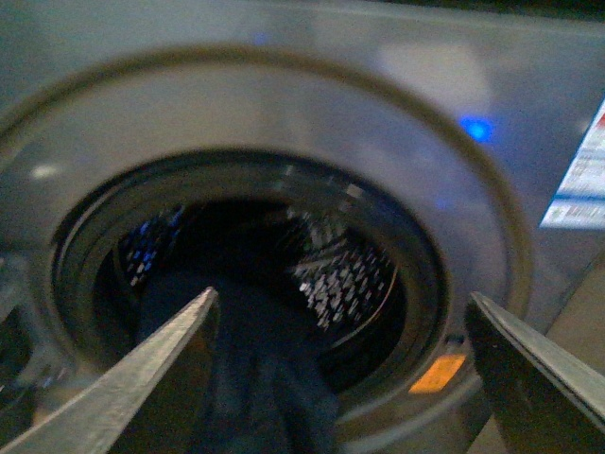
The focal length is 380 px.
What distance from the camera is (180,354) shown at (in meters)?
0.074

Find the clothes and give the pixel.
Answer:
(256, 379)

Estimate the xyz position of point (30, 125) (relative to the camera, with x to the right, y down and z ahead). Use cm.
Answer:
(-17.4, -6.9, 23.9)

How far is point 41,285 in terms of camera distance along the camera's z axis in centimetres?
32.3

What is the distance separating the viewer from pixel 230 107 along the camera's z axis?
0.764 ft

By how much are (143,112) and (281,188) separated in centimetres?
9.9

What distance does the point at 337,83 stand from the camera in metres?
0.224

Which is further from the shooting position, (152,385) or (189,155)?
(189,155)

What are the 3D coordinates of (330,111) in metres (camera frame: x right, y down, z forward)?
(0.017, -0.075, 0.234)

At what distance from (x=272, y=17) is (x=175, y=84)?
0.230 ft

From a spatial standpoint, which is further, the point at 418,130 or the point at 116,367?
the point at 418,130

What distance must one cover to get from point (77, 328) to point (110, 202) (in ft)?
0.537

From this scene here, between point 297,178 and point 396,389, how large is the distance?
0.271 meters

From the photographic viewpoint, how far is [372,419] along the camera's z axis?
0.426m

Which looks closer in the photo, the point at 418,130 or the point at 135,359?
the point at 135,359

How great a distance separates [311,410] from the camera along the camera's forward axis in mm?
429

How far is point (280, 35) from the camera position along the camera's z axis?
202 millimetres

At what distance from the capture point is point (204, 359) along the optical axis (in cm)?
8.9
